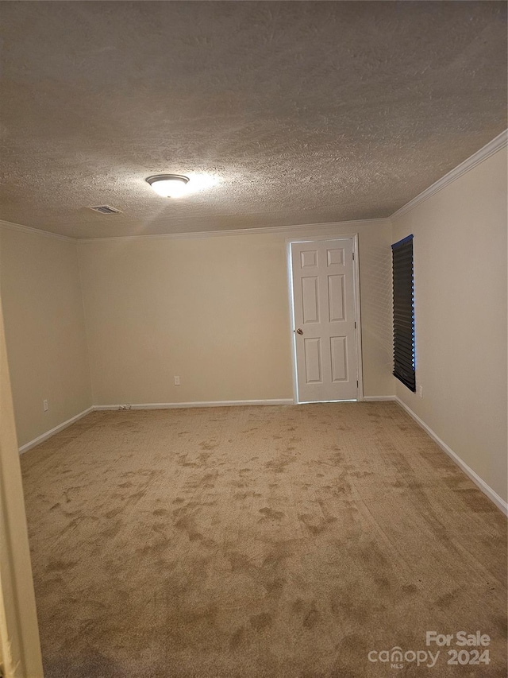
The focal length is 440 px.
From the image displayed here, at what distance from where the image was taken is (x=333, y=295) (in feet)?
18.6

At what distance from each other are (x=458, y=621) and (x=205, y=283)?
4.59 metres

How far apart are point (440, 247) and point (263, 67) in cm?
270

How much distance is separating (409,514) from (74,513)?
2401 mm

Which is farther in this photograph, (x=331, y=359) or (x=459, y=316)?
(x=331, y=359)

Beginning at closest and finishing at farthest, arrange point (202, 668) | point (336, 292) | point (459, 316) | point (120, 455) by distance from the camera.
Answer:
1. point (202, 668)
2. point (459, 316)
3. point (120, 455)
4. point (336, 292)

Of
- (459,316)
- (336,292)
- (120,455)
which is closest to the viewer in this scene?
(459,316)

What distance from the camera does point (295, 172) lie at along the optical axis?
305 cm

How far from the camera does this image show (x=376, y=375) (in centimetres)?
576

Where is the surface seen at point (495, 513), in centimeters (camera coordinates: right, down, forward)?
(159, 114, 290)

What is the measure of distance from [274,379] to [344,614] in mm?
3876

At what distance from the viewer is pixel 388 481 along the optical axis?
3.46 metres

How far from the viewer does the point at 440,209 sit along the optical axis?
3.74 m

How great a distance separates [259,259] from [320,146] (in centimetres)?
322

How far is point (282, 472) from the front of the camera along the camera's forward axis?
12.3 ft

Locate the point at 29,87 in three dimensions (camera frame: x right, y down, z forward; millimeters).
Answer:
(-849, -950, 1672)

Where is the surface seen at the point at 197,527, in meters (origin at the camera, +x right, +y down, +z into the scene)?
(-0.38, 1.27, 2.98)

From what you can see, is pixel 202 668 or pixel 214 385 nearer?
pixel 202 668

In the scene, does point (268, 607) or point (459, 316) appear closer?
point (268, 607)

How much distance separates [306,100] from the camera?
1899 millimetres

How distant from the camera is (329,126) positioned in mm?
2232

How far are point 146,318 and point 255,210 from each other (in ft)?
7.69

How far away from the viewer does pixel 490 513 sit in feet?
9.51
